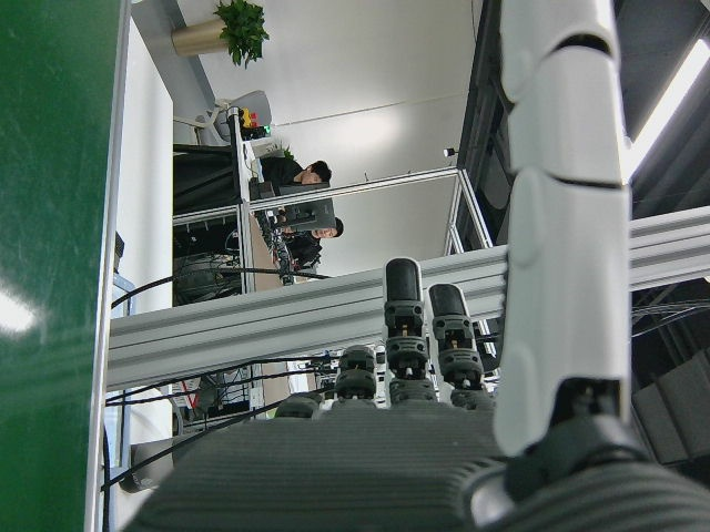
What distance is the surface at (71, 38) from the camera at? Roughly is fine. 0.36 metres
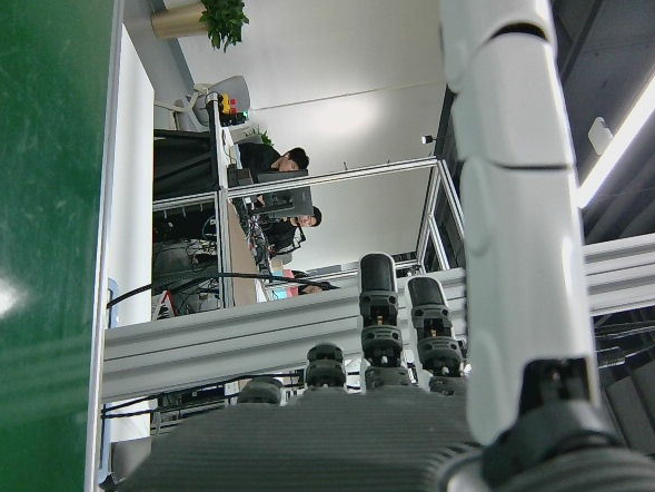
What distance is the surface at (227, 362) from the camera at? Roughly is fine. 0.46 metres
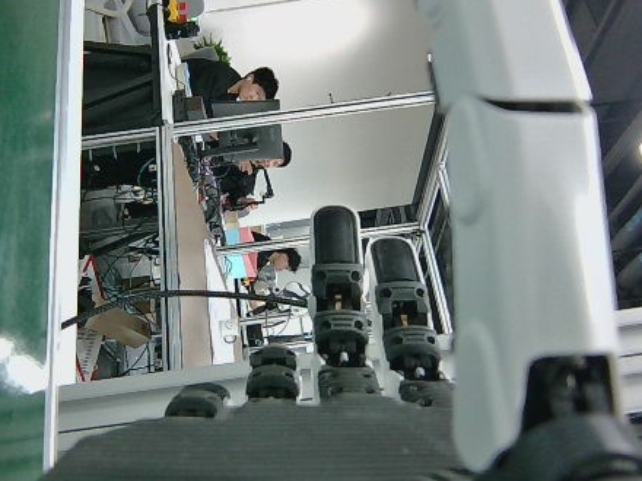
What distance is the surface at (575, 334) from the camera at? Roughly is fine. 0.07 metres
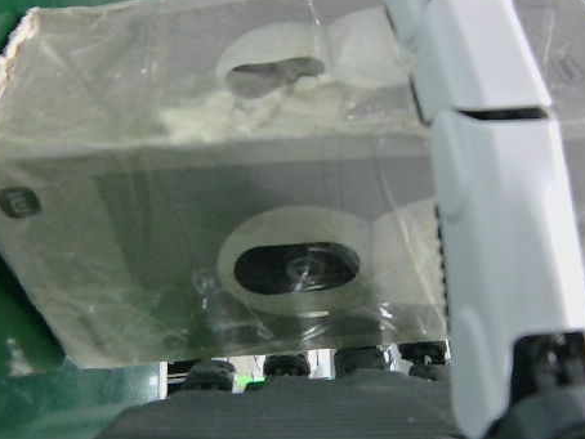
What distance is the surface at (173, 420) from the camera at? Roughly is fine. 0.09 metres
